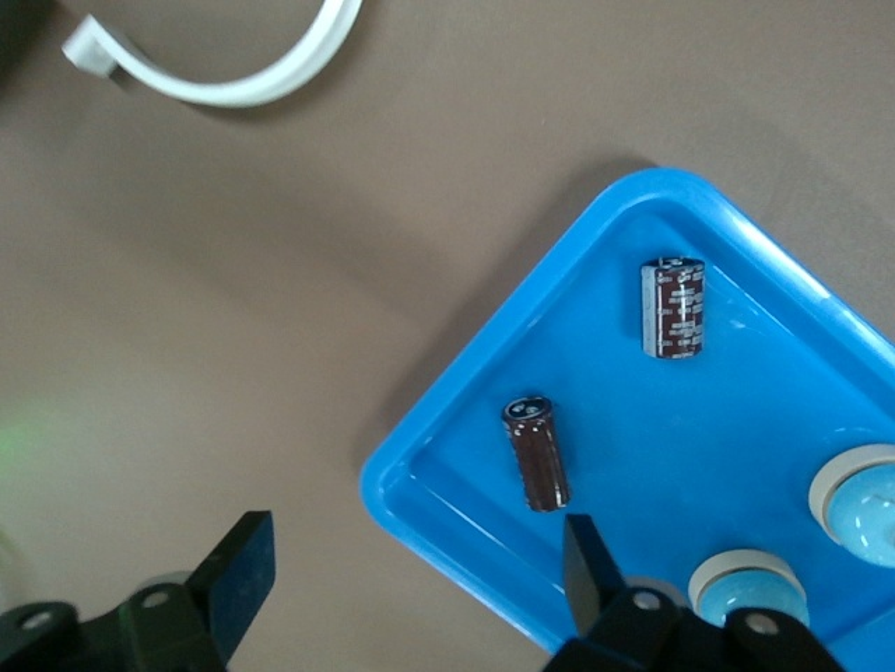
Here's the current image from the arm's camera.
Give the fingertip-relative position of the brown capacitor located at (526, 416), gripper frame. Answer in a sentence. For the tool tip to get to the brown capacitor located at (526, 416), move it 5 centimetres right, 1 centimetre up and 14 centimetres forward.
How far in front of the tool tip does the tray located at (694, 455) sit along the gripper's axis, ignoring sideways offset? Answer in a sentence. In the pointing direction, the distance still to close between the jaws and the tray located at (694, 455) is 15 centimetres.
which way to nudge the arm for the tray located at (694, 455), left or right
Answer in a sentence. In the photo, the tray located at (694, 455) is found to the right of the gripper.
